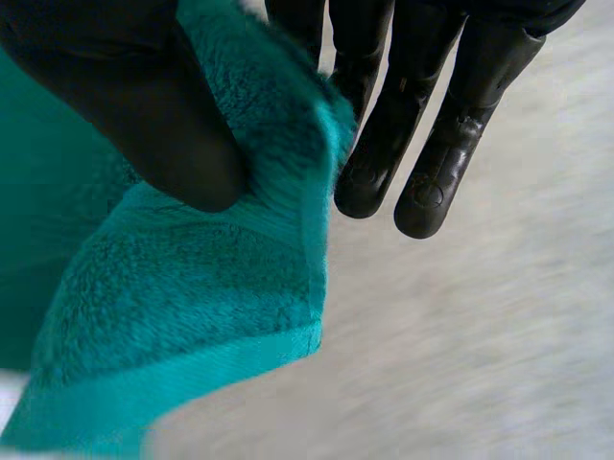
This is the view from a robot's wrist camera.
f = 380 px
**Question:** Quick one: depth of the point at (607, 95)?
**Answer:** About 0.649 m

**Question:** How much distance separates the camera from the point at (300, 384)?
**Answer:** About 0.580 m

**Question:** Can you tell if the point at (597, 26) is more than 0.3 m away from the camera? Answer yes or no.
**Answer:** Yes

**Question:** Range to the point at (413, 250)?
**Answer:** About 0.603 m

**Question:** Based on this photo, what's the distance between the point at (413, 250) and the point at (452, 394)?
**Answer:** About 0.248 m

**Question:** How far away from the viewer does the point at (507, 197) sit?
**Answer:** About 0.625 m

